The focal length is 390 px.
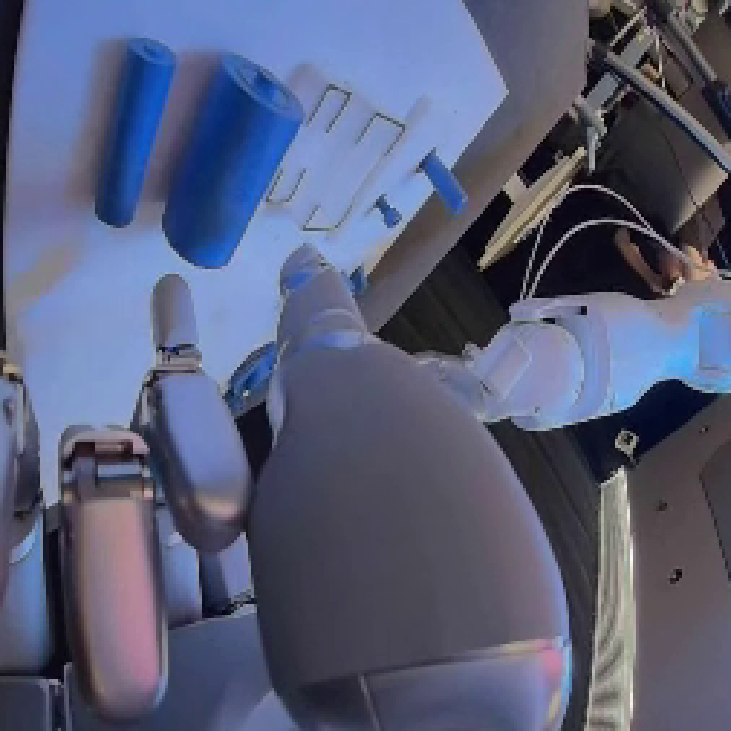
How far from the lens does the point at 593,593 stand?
219.8 cm

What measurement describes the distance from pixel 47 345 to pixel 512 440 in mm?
2055

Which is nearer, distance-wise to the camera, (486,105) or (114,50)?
(114,50)

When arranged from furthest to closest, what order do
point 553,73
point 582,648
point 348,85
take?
1. point 582,648
2. point 553,73
3. point 348,85

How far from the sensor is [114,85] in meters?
0.09

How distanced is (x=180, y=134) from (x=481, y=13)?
0.20 m

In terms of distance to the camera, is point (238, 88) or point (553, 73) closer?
point (238, 88)

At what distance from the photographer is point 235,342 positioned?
11.95 inches

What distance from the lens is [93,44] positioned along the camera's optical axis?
0.07m

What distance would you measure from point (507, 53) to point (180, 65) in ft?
0.94

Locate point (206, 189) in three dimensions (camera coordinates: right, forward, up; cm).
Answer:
(-5.2, 12.0, 5.0)

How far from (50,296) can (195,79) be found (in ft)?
0.29

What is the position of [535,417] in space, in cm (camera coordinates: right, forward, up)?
(16.7, 36.6, -3.8)

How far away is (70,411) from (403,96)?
0.25 meters

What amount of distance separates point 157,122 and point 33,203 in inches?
1.84

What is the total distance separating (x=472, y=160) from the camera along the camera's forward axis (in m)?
0.43

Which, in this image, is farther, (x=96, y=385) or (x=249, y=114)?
(x=96, y=385)

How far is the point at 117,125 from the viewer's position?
0.09 meters

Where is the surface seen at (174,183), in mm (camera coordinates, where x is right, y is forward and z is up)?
(-70, 129, 57)

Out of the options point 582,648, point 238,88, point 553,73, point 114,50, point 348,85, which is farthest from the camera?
point 582,648

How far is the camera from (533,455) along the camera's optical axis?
2.10m

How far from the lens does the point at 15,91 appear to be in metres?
0.06

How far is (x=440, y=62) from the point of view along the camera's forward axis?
22.1 centimetres
